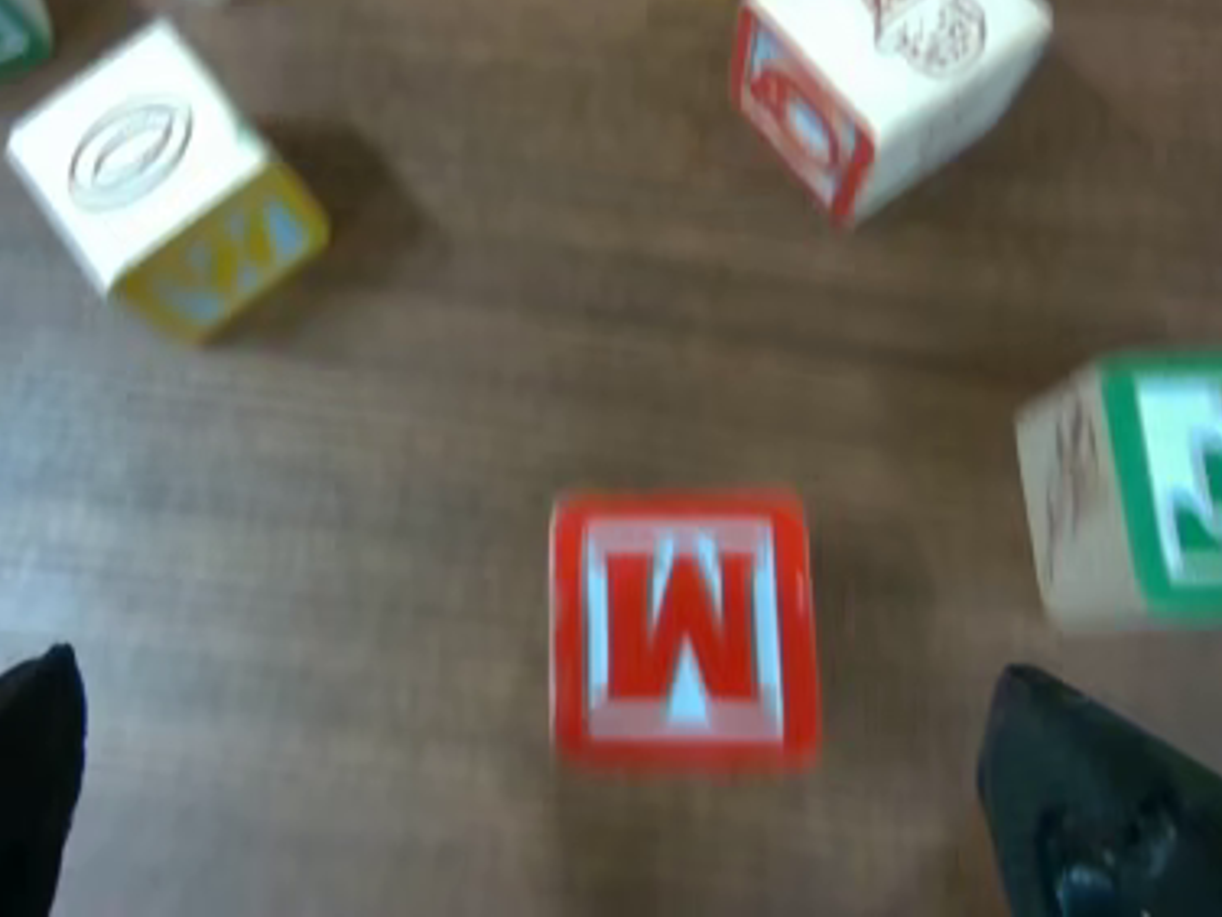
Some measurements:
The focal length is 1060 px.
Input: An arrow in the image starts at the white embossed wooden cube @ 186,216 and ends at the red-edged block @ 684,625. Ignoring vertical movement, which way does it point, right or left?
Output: right
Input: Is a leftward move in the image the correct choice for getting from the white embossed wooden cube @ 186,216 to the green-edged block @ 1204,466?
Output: no
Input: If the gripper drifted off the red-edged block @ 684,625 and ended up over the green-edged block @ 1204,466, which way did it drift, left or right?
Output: right
